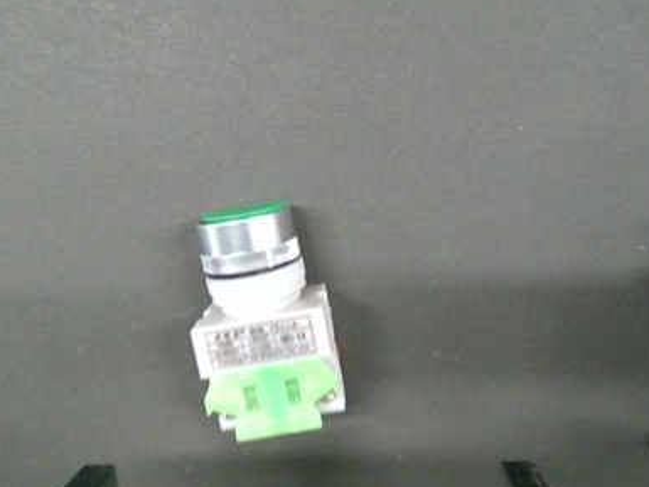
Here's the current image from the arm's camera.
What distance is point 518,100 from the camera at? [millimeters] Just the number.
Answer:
191
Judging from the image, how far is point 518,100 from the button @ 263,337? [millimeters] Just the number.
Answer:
101
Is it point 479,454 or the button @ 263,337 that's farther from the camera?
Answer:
point 479,454
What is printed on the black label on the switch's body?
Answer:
The label is silvery grey, not black.
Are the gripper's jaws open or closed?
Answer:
The gripper's jaws are open, with a wide gap between them.
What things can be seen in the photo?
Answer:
A push-button switch, a dark grey surface and two black gripper tips.
